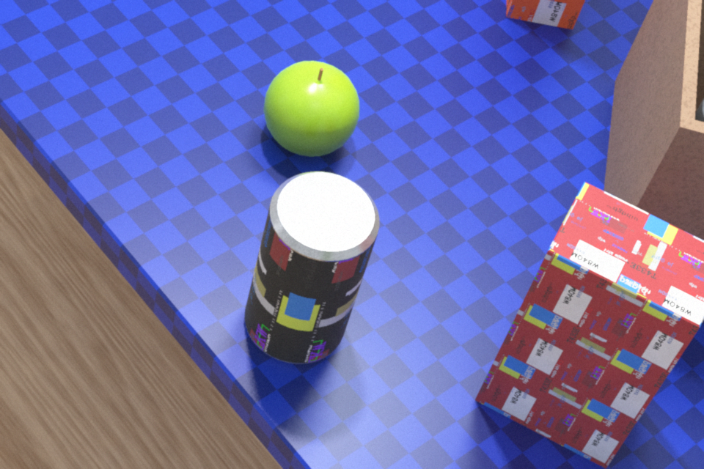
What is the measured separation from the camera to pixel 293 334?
96.6cm

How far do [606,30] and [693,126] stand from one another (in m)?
0.30

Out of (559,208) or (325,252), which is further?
(559,208)

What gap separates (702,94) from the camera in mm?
1186

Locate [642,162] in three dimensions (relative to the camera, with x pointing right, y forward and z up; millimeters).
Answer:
(191, 1026, 48)

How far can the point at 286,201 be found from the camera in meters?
0.92

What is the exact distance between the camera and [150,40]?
3.736 feet

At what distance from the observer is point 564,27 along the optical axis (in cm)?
122.7

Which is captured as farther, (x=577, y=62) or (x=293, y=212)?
(x=577, y=62)

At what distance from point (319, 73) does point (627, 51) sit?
0.29 m

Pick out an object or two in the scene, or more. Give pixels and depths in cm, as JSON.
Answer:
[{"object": "can", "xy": [310, 266], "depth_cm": 90.8}]

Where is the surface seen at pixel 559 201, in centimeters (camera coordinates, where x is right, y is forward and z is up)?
(14.9, 112.0, 2.3)

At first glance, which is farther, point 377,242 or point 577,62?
point 577,62

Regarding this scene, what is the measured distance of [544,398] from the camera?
97.0 centimetres

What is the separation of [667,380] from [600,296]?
188 mm

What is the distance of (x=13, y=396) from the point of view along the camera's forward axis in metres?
1.70

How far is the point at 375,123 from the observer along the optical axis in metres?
1.13

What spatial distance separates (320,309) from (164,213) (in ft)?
0.53
